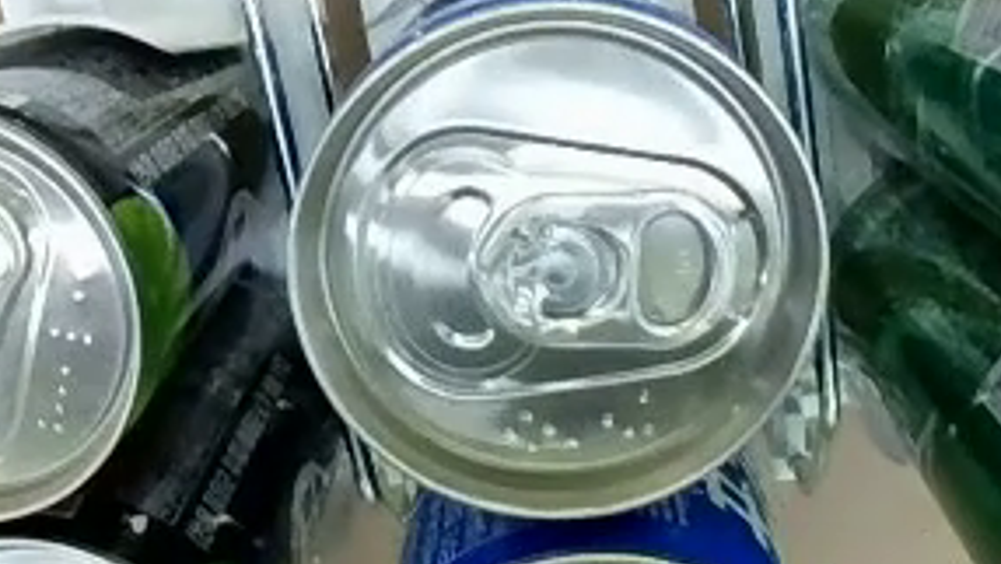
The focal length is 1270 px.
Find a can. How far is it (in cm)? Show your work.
Pixel: (558, 232)
Opposite edges: (376, 68), (739, 447)
Size in pixels = sqrt((739 - 376)**2 + (447 - 68)**2) = 525 px
Actual size ~ 5.1 cm
Distance from the camera = focal length * actual size / size in pixels = 1270 * 5.1 / 525 = 12.3 cm
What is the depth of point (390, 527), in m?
0.287
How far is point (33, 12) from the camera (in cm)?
24.1
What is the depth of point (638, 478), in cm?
12.5
